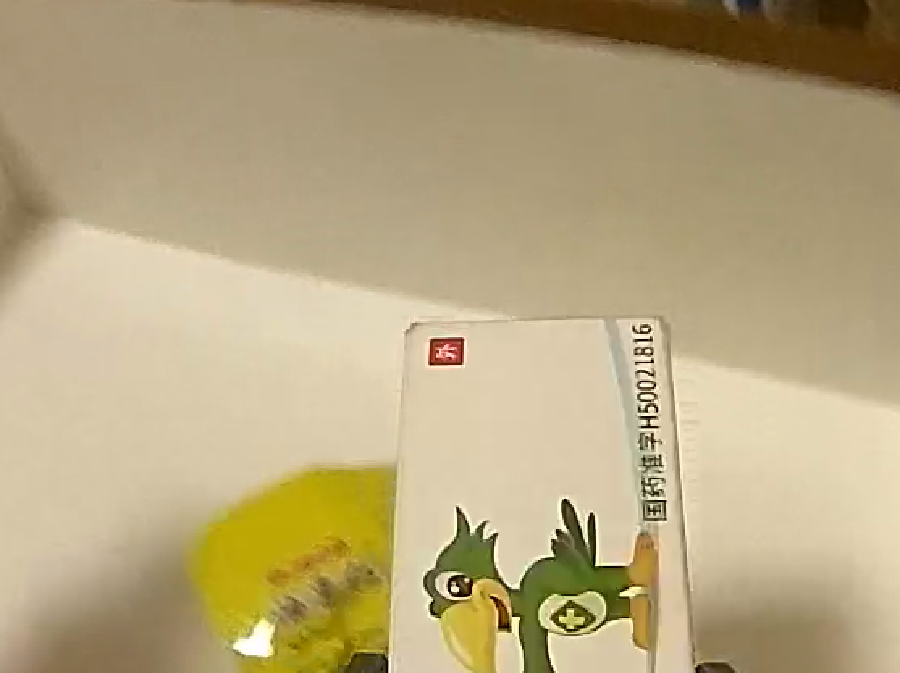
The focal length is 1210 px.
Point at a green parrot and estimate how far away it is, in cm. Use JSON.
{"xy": [566, 597], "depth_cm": 13.9}
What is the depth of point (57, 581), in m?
0.32
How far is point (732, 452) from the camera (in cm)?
31.8
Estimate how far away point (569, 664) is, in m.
0.13
